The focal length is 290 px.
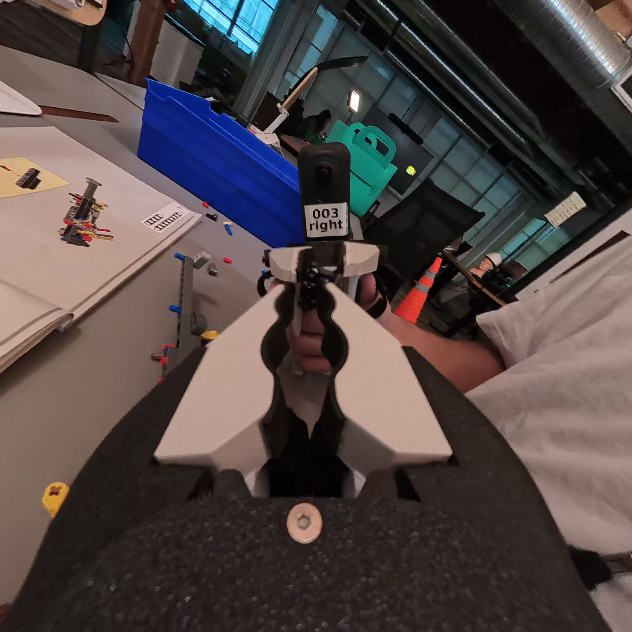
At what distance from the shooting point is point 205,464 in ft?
0.203

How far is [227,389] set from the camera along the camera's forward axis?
3.12 inches

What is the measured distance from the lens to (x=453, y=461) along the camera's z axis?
0.210 ft

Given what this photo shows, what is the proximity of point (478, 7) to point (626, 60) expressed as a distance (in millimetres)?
2020

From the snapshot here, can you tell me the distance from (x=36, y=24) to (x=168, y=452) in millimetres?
4697

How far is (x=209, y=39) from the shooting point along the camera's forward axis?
495.6cm

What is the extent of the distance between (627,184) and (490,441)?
6.608 m

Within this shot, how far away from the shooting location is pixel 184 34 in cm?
394.4

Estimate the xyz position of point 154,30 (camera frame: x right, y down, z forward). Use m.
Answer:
(-1.798, -3.160, 3.219)

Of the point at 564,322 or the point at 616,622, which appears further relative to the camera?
the point at 564,322

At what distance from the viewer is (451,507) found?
0.056 metres

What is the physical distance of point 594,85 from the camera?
9.361 feet

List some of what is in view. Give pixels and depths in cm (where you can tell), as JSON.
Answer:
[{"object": "long grey lego beam assembly", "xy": [187, 304], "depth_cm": 23.0}, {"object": "open instruction booklet", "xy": [56, 236], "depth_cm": 23.1}, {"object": "yellow connector", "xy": [54, 497]}, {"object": "blue bin", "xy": [206, 176], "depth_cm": 44.6}]

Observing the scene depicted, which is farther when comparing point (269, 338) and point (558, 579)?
point (269, 338)

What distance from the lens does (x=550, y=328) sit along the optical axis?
0.309 m

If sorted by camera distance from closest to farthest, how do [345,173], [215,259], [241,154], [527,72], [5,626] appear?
[5,626]
[345,173]
[215,259]
[241,154]
[527,72]

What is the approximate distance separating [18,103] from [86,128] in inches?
2.90

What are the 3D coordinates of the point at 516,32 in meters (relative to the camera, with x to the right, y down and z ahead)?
(2.426, -3.452, 3.677)
